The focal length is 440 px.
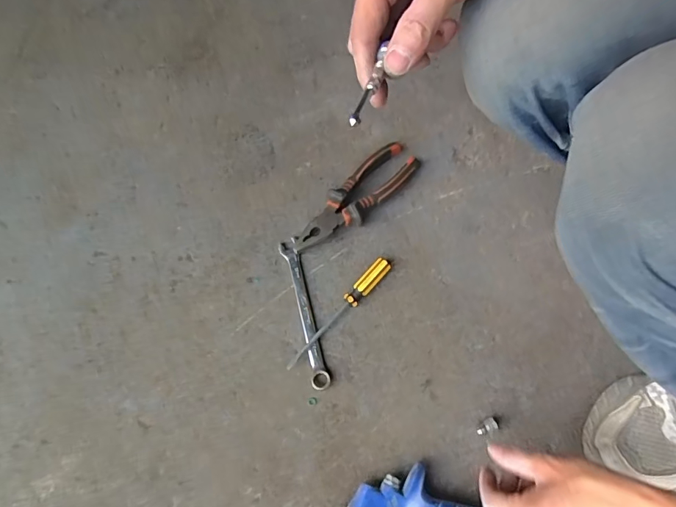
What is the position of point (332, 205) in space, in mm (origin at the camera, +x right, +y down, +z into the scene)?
(-7, -59, 544)

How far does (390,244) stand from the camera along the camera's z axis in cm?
54.8

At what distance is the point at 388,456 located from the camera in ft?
1.54

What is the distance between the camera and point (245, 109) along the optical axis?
2.029ft

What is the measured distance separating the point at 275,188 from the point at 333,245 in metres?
0.11

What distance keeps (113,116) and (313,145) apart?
294 millimetres

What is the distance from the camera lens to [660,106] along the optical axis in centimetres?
17.2

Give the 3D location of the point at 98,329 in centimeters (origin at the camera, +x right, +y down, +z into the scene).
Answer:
(-28.3, 9.0, 52.3)

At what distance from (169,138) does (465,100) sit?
40.5 centimetres

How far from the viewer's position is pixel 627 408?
1.447 feet

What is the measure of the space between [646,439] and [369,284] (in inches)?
12.07

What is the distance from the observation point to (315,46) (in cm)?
66.1

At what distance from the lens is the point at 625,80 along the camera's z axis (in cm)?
18.6

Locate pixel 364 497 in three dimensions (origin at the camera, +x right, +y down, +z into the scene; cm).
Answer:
(2.6, 24.2, 44.1)

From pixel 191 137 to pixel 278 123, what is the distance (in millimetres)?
120

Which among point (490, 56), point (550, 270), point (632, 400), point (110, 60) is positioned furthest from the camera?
point (110, 60)

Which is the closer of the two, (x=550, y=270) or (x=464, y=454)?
(x=464, y=454)

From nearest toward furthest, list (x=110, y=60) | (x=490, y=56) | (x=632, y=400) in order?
(x=490, y=56), (x=632, y=400), (x=110, y=60)

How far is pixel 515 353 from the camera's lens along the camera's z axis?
0.50m

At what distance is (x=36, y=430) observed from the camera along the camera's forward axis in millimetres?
488

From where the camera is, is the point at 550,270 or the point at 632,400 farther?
the point at 550,270

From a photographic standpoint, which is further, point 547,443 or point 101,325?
point 101,325

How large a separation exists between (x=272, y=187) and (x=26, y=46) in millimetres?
458
